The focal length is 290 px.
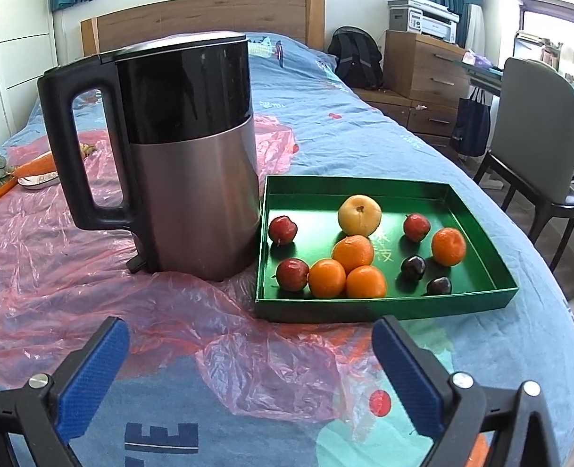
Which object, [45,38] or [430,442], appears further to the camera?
[45,38]

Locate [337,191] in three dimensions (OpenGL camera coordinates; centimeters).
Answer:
(7.5, 6.2, -42.2)

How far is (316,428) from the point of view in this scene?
0.578 feet

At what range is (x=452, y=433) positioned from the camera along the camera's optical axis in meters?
0.048

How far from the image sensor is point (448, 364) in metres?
0.219

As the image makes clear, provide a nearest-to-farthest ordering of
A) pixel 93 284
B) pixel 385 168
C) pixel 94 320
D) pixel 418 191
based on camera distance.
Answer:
pixel 94 320 < pixel 93 284 < pixel 418 191 < pixel 385 168

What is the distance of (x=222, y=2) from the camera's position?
1293 mm

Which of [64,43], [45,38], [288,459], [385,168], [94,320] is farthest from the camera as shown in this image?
[64,43]

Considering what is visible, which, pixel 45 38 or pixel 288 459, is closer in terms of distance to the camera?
pixel 288 459

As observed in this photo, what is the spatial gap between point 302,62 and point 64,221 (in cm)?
127.5

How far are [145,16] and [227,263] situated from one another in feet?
5.997

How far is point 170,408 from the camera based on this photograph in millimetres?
181

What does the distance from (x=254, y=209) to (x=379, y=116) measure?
74.9 cm

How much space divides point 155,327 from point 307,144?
18.10 inches

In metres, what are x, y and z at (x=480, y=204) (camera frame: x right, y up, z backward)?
(0.341, 0.050, -0.423)

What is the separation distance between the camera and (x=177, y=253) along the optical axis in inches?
10.69

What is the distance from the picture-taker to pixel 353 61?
1482mm

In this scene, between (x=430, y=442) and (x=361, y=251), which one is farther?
(x=361, y=251)

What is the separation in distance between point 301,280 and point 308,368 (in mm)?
88

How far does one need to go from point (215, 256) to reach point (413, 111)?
171.7cm

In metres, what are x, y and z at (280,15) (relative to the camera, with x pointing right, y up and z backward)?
(0.006, 1.313, -1.396)

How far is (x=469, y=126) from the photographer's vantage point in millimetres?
1357

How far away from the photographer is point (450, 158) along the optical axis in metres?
1.761
